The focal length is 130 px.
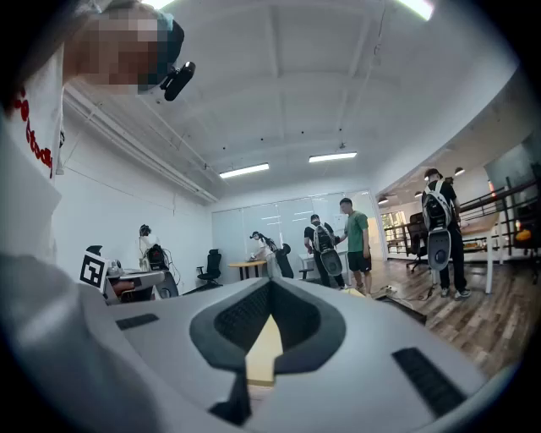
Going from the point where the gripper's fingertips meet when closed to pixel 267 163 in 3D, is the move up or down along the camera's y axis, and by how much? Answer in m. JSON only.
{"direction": "up", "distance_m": 1.176}

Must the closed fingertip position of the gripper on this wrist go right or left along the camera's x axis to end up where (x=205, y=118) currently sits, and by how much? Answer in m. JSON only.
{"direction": "left", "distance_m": 1.364}

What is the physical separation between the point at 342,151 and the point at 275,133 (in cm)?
205.7

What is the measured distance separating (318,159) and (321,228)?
63.00 inches

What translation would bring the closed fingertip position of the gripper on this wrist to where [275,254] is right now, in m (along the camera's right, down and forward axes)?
(0.058, 0.490, 1.574)

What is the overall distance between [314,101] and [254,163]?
2.308 metres

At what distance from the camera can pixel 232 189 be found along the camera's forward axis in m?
4.058

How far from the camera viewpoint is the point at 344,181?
3623 millimetres

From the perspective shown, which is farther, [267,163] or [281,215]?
[281,215]

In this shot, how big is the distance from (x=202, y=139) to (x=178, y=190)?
4.741 feet

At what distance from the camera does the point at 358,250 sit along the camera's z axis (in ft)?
5.292

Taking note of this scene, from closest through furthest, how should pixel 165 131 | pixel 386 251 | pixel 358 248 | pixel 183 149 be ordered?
pixel 358 248 < pixel 165 131 < pixel 183 149 < pixel 386 251

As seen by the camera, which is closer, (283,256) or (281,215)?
(283,256)

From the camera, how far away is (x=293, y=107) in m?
2.173

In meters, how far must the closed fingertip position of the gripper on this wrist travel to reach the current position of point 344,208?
2.157

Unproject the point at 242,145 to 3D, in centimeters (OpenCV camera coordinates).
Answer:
(-77.9, -181.2, 302.0)

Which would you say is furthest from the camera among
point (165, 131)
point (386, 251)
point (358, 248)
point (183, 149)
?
point (386, 251)

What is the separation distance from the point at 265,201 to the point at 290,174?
118.2 cm

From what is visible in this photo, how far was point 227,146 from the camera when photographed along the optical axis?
2.976 metres

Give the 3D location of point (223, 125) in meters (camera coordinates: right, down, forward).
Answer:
(-1.067, -1.961, 2.363)

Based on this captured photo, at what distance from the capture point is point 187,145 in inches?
73.17

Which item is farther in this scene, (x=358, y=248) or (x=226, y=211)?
(x=226, y=211)

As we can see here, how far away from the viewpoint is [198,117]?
6.611 feet

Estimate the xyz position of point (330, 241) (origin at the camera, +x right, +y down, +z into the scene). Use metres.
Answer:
(0.978, 0.449, 2.026)

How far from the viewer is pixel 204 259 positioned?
3.462m

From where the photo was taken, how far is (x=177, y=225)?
274.5cm

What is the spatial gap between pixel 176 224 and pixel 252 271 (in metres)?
2.299
